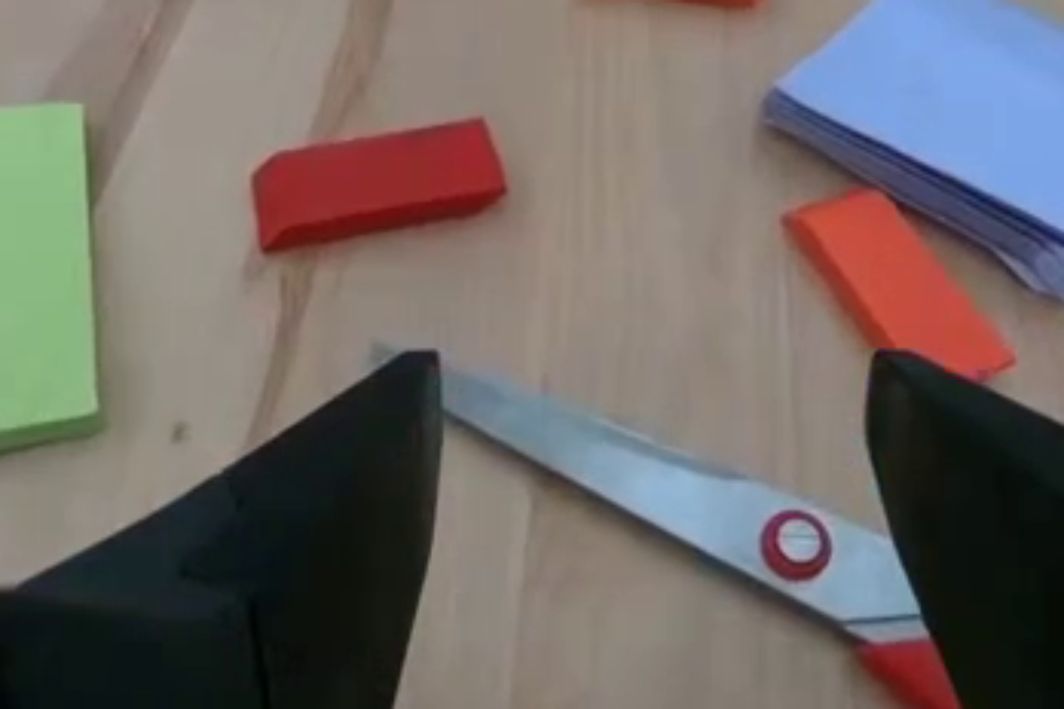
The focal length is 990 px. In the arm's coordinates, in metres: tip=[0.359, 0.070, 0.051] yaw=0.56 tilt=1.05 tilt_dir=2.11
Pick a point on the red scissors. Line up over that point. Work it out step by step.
Red scissors: pixel (628, 472)
Spot straight below the gripper: (606, 587)
Offset right in the picture ≈ 0.004 m
Offset up in the picture ≈ 0.018 m
Picture right, in the arm's axes = (cos(yaw), sin(yaw)) = (cos(0.56), sin(0.56)) = (0.847, 0.531)
Picture up, in the arm's axes = (-sin(yaw), cos(yaw)) = (-0.531, 0.847)
Move = offset right · picture right + offset up · picture up = 0.004 · (0.847, 0.531) + 0.018 · (-0.531, 0.847) = (-0.006, 0.017) m
Goal = tip + move = (0.359, 0.070) + (-0.006, 0.017) = (0.353, 0.087) m
Length of the move = √((-0.006)² + 0.017²) = 0.018 m
Lined up to begin with (within 0.02 m)? 0.018 < 0.02, so yes
